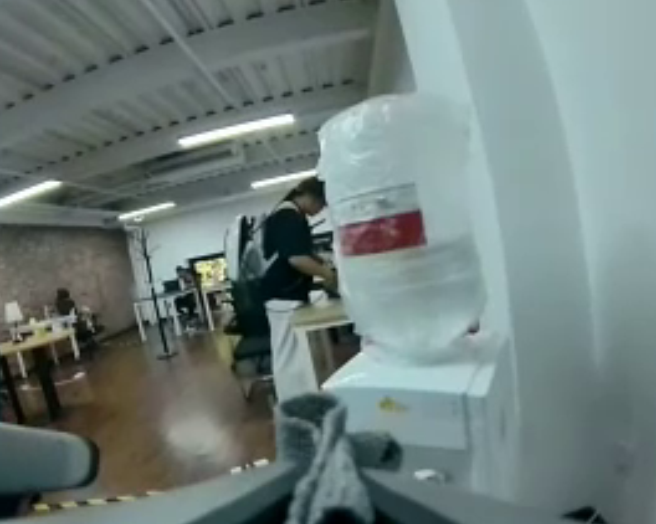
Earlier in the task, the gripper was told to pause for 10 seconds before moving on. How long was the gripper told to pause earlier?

10 seconds

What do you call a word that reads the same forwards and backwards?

A palindrome

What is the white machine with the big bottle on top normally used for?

It is normally used for dispensing drinking water.

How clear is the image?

It is rather soft and blurry, with little fine detail.

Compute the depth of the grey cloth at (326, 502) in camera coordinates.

0.08 metres

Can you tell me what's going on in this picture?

A grey cloth is in the foreground of an open office, with a bottled water dispenser on the right and a person in a dark top standing at a table behind it.

